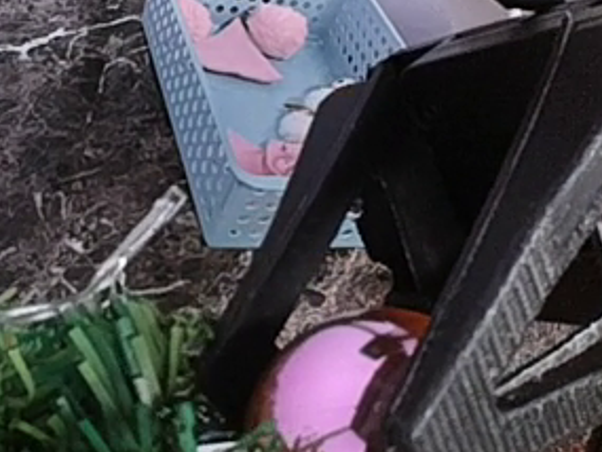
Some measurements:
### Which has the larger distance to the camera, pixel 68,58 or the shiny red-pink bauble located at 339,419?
The more distant is pixel 68,58.

